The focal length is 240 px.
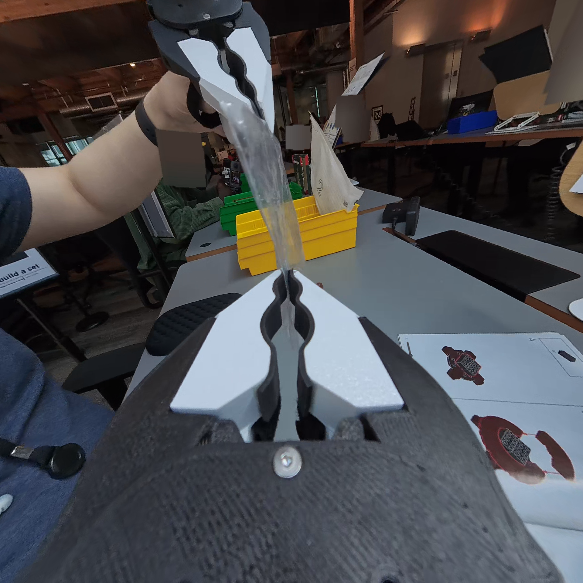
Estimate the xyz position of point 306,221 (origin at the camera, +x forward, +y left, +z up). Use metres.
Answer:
(0.534, -0.032, 0.153)

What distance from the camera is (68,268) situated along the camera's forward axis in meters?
2.264

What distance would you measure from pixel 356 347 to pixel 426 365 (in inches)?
10.35

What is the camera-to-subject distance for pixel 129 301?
2298mm

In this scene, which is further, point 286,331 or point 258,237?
point 258,237

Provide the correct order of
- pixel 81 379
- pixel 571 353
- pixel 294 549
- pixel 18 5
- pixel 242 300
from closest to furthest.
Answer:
1. pixel 294 549
2. pixel 242 300
3. pixel 571 353
4. pixel 81 379
5. pixel 18 5

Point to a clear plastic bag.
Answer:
[271, 195]

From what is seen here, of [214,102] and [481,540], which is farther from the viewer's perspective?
[214,102]

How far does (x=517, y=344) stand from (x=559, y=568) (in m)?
0.204

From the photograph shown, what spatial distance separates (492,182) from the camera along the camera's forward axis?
2720 millimetres

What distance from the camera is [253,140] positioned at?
0.112 m

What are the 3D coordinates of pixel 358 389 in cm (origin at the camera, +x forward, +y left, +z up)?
(6.9, -1.9, -2.7)

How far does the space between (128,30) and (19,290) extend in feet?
17.254

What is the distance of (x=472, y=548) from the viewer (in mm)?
40

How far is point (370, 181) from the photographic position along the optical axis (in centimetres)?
428.3

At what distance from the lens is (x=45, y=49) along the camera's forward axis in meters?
3.642

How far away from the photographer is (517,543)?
4.3 centimetres

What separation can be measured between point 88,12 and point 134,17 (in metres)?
0.592
